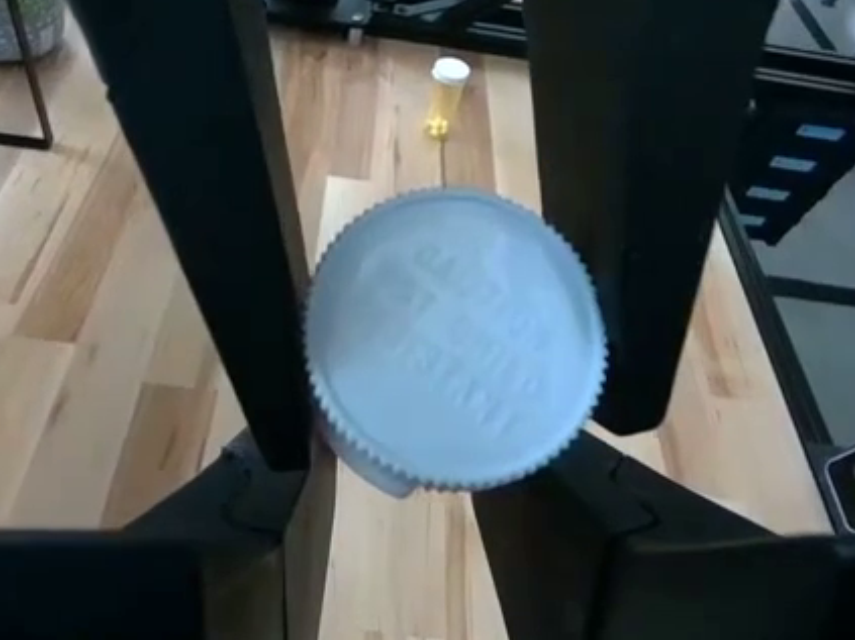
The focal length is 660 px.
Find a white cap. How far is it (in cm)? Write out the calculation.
Position in the image: (457, 354)
Endpoints: (424, 193), (483, 488)
Size in the image = √((483 − 424)² + (488 − 193)²) = 301 px
Actual size ≈ 3.1 cm
Distance = focal length × actual size ÷ size in the image = 660 × 3.1 ÷ 301 = 6.8 cm
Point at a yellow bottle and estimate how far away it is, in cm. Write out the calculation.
Position in the image: (449, 69)
Endpoints: (428, 133), (455, 59)
Size in the image = √((455 − 428)² + (133 − 59)²) = 79 px
Actual size ≈ 6.4 cm
Distance = focal length × actual size ÷ size in the image = 660 × 6.4 ÷ 79 = 53.5 cm
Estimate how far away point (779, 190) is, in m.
0.710
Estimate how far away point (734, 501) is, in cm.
37.6
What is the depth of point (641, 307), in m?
0.062
